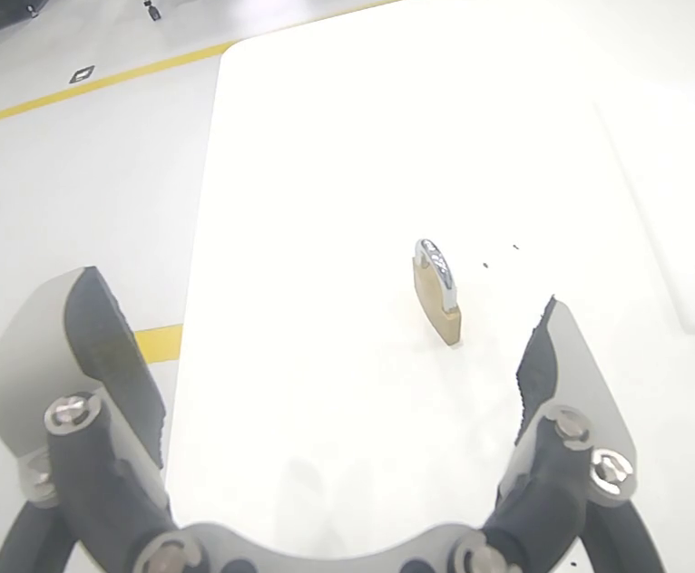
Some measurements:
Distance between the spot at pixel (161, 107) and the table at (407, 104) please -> Straight-line distance, the spot at pixel (161, 107) to the table at (407, 104): 175 cm.
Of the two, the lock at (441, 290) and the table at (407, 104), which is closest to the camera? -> Comparing the lock at (441, 290) with the table at (407, 104), the nearer to the camera is the lock.
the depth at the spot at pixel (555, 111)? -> From the viewpoint of this photo, the spot at pixel (555, 111) is 33 cm away.
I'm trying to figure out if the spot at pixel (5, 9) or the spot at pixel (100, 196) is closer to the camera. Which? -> Between the spot at pixel (5, 9) and the spot at pixel (100, 196), the one more in the foreground is the spot at pixel (100, 196).
